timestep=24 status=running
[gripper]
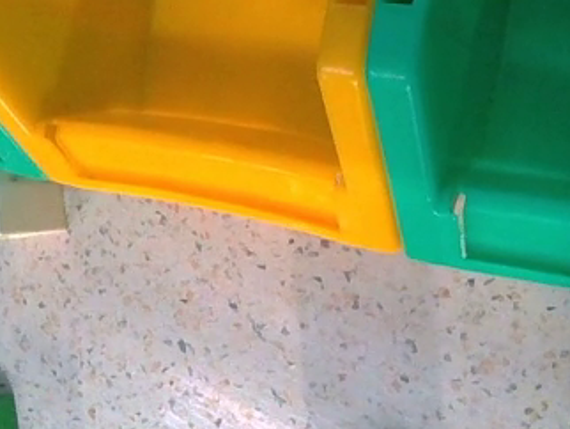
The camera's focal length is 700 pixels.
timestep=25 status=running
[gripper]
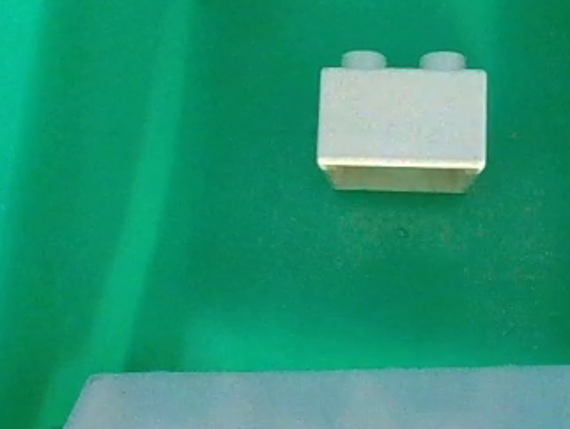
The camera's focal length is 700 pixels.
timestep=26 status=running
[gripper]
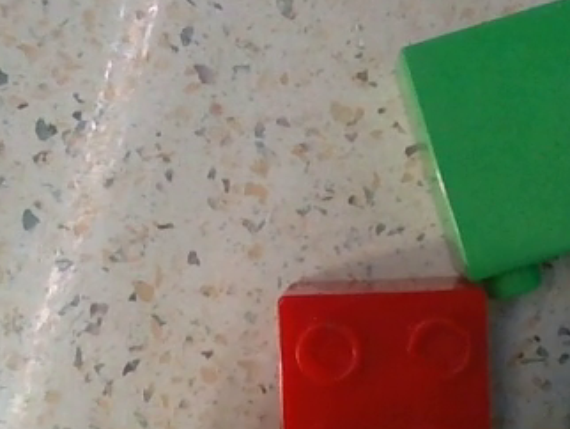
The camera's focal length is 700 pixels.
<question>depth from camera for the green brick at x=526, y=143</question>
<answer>The scene depth at the green brick at x=526, y=143 is 10.5 cm.</answer>
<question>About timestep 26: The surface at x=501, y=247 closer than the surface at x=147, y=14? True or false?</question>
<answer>true</answer>
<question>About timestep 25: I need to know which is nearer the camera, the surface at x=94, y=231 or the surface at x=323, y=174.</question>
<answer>Comparing how far the surface at x=94, y=231 and the surface at x=323, y=174 are from the camera, the nearer is the surface at x=94, y=231.</answer>
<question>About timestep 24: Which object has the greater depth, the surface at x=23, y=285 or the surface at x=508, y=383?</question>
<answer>As for the surface at x=23, y=285 and the surface at x=508, y=383, the farther away is the surface at x=23, y=285.</answer>
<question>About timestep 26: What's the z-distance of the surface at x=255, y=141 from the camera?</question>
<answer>The scene depth at the surface at x=255, y=141 is 12.5 cm.</answer>
